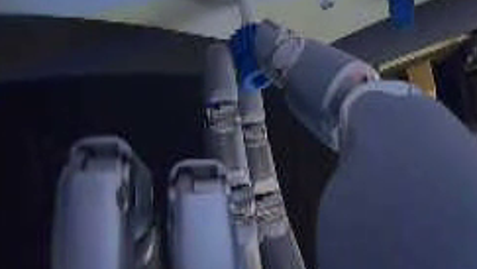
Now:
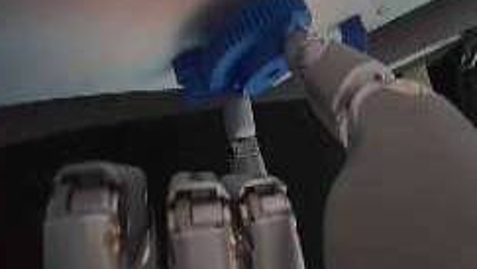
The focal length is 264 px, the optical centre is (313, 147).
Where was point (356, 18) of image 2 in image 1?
out of view
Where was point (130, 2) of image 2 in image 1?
out of view
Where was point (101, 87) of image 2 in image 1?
[140, 14]
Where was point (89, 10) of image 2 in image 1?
out of view
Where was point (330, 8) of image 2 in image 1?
out of view
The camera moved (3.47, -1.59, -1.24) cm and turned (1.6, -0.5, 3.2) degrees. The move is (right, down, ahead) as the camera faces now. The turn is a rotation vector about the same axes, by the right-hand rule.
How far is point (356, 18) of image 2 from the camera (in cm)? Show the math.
In image 1: out of view, so can't triangulate
Estimated depth ≈ 19.7 cm
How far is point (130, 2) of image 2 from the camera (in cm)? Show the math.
In image 1: out of view, so can't triangulate
Estimated depth ≈ 7.8 cm
